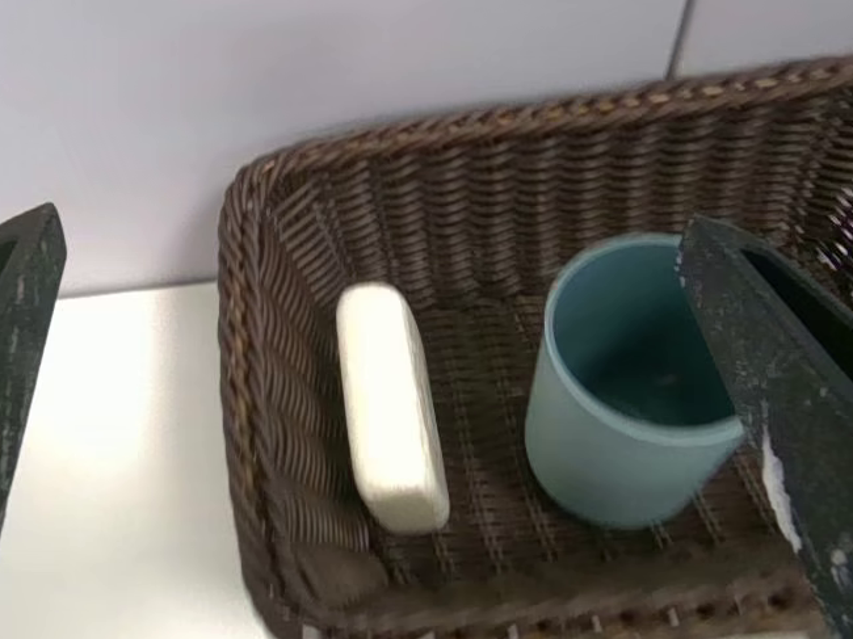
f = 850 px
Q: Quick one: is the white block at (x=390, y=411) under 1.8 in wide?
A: yes
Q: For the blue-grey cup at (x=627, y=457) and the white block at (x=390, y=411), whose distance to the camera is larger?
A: the white block
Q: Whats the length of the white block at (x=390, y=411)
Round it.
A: 10 cm
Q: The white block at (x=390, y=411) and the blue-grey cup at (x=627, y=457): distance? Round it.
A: 8 cm
